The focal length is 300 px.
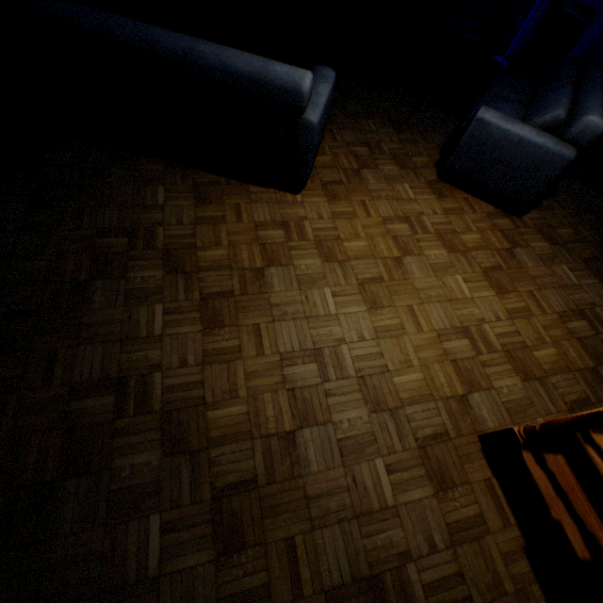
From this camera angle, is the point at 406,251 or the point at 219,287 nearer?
the point at 219,287

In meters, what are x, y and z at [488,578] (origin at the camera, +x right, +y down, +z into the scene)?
(1.00, 1.48, 1.60)

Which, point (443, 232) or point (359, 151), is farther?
point (359, 151)

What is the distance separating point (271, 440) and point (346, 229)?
6.27 feet

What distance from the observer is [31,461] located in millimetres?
1567

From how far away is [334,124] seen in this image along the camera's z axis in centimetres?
375

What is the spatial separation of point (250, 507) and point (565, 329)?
2863mm

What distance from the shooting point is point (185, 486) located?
161cm

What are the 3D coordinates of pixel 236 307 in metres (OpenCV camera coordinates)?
(-0.48, 0.04, 2.21)

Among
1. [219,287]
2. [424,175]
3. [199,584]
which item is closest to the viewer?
[199,584]

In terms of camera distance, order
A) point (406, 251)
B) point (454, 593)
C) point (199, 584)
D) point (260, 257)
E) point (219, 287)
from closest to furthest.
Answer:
point (199, 584) → point (454, 593) → point (219, 287) → point (260, 257) → point (406, 251)

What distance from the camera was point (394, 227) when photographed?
115 inches

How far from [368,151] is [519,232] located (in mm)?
1876

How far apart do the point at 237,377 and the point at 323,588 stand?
1.16 m

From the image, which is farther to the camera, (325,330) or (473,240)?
(473,240)

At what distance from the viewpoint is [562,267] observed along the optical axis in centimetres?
301

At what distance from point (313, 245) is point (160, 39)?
180 cm

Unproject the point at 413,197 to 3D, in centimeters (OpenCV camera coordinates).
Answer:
(120, -111, 323)

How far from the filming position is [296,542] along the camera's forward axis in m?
1.56

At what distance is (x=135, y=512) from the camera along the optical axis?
1524 millimetres

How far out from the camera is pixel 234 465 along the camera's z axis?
1.69m

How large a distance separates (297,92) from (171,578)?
294 cm

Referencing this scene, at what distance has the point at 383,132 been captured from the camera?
384 cm
